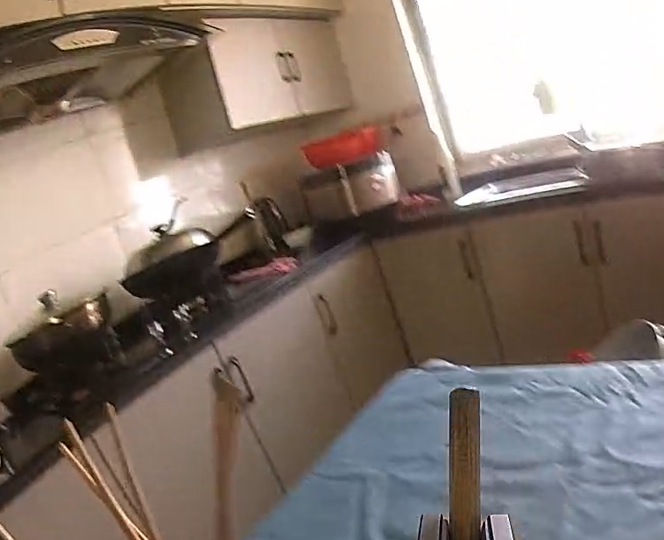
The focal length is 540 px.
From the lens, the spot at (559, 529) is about 0.36 m away.
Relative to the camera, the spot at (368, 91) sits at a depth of 2.25 m.
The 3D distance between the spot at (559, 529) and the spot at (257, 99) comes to 1.75 m.
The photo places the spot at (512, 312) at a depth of 1.61 m.
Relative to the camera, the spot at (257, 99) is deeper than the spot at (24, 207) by 0.42 m.
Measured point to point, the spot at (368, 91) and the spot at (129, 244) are 1.17 m apart.
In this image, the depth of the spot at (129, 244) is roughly 1.71 m.
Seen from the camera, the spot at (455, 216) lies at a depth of 1.62 m.
